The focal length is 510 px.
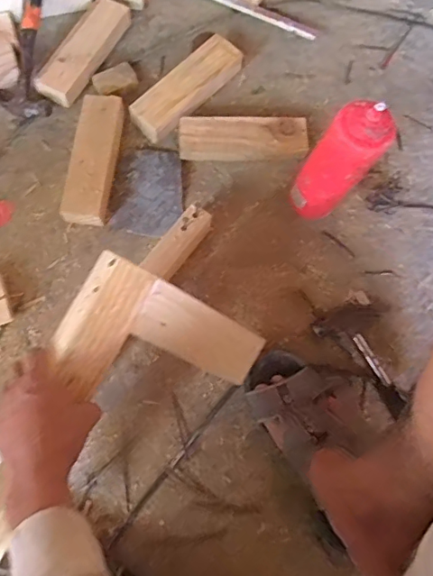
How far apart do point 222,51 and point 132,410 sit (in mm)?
549

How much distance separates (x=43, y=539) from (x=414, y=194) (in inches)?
26.76

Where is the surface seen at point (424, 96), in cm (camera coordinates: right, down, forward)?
(34.1, -31.6, 84.1)

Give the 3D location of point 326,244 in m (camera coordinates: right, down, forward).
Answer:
(0.161, -0.066, 0.764)

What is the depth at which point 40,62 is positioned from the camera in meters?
0.78

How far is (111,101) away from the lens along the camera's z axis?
0.73 m

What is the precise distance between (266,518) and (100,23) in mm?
762

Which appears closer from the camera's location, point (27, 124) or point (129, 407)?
point (129, 407)

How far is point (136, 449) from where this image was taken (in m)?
0.67

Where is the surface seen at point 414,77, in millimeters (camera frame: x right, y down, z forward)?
(330, -352, 851)

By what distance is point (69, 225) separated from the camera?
735 mm

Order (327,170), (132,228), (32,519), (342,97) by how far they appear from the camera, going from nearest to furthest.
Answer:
(32,519) < (327,170) < (132,228) < (342,97)

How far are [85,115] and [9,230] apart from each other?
0.20 metres

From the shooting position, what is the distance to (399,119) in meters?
0.83

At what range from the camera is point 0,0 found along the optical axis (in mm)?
751

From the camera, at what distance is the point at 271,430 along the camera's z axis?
66.8 cm

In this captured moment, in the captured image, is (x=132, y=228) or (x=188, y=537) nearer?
(x=188, y=537)

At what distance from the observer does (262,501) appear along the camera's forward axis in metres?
0.68

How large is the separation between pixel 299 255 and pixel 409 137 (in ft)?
0.91

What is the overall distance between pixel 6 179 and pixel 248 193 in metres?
0.37

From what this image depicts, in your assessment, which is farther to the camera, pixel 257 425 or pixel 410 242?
pixel 410 242

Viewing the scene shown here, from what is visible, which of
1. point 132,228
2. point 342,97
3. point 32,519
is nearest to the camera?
point 32,519

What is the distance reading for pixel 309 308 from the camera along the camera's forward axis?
0.74 metres
